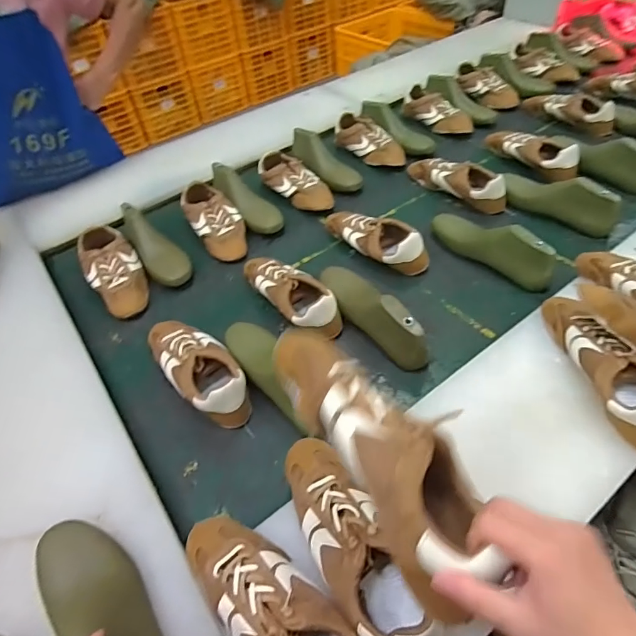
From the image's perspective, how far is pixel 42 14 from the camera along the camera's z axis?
954 millimetres

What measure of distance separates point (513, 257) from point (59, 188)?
3.574 ft

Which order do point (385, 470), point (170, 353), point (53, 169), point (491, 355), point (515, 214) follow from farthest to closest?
point (53, 169), point (515, 214), point (170, 353), point (491, 355), point (385, 470)

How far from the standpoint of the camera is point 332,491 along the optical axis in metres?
0.515

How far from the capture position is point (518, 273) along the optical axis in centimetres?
81.3

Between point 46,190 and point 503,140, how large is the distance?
119.2 cm

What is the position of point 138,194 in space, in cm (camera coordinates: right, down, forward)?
(-49.8, -34.4, 120.1)

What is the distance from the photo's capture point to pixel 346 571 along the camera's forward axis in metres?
0.446

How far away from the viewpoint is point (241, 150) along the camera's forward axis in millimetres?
1365

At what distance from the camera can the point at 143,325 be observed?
2.864ft

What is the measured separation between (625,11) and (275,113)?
1.464 metres

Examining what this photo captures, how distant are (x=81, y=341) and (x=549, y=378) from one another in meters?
0.809

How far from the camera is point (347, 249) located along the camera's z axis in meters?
0.959

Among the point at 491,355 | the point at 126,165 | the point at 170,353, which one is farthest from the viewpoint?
the point at 126,165

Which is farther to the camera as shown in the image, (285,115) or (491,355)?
(285,115)

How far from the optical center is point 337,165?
112.7 centimetres

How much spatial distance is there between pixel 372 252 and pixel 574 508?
55.8cm

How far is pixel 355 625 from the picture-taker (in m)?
0.422

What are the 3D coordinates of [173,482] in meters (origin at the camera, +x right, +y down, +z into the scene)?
(-0.211, 0.239, 0.630)

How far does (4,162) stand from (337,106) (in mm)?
946

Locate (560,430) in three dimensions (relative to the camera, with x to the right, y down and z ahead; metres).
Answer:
(0.326, 0.152, 0.582)

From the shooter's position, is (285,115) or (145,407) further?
(285,115)

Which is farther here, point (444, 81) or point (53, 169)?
point (444, 81)
